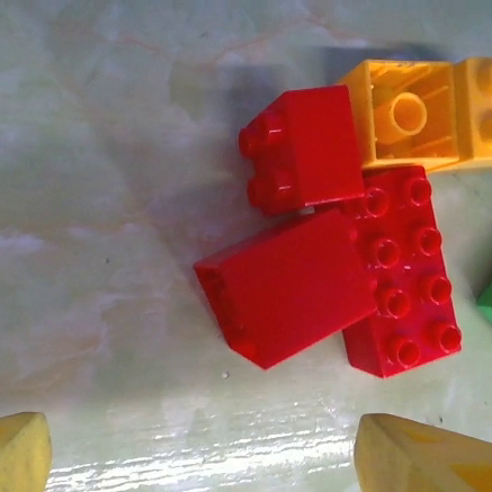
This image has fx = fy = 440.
1. Would the small red studded plastic brick at pixel x=413, y=331 have to move leftward in the picture to reach its centre?
Yes.
2. Would moving the red lego at pixel x=301, y=143 rightward in the camera view bring it horizontally closer to the small red studded plastic brick at pixel x=413, y=331?
Yes.
3. Scanning the photo bottom row first and moving up, which gets encountered later, the small red studded plastic brick at pixel x=413, y=331 or the red lego at pixel x=301, y=143?
The red lego.
4. Picture a shutter sliding down over the image from the top. Which gets covered first: the red lego at pixel x=301, y=143 or the small red studded plastic brick at pixel x=413, y=331?
The red lego.
